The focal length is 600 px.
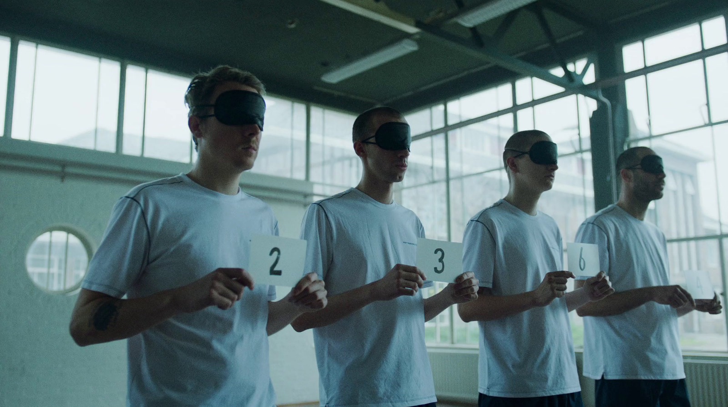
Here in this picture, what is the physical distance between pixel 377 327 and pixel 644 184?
214 cm

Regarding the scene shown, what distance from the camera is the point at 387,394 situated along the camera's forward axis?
83.1 inches

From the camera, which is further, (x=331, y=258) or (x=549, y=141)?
(x=549, y=141)

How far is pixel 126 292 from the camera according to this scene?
1719 millimetres

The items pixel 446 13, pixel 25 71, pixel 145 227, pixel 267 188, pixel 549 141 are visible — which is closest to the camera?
pixel 145 227

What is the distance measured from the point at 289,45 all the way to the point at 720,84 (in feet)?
18.1

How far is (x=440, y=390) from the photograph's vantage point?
9.23 meters

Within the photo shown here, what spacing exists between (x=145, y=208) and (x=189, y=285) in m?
0.29

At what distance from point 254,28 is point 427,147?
3807 millimetres

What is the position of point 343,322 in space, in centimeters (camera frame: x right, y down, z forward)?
(-7, 44, 222)

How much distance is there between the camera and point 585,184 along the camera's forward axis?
8.17 meters

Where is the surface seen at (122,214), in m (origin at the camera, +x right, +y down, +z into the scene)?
(-0.65, 0.03, 1.61)

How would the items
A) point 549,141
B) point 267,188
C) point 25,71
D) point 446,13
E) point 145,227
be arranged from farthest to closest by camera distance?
point 267,188, point 25,71, point 446,13, point 549,141, point 145,227

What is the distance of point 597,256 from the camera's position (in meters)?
2.98

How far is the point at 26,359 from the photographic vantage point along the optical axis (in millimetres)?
7195

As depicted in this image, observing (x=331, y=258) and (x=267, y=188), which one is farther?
(x=267, y=188)

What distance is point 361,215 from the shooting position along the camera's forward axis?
2.35 metres

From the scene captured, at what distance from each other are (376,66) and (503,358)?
7351mm

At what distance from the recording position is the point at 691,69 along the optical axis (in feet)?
23.3

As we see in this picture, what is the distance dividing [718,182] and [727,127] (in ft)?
2.06

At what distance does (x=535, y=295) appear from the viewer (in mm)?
2523

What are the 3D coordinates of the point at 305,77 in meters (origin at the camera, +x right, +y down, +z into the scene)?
(-0.97, -2.09, 9.95)

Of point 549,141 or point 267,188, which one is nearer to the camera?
point 549,141
